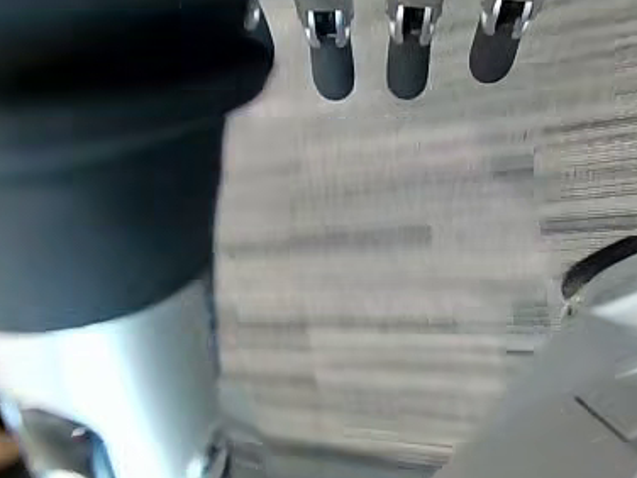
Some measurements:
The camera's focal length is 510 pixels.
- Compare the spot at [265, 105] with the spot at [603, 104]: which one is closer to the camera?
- The spot at [603, 104]
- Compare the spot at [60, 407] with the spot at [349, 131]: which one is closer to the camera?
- The spot at [60, 407]
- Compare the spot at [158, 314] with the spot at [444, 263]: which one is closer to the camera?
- The spot at [158, 314]
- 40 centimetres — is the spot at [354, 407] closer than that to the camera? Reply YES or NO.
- NO
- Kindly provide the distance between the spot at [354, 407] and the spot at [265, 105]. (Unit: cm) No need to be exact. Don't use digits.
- Forty-three centimetres
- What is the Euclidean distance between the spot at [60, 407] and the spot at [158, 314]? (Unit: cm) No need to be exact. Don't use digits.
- Two centimetres
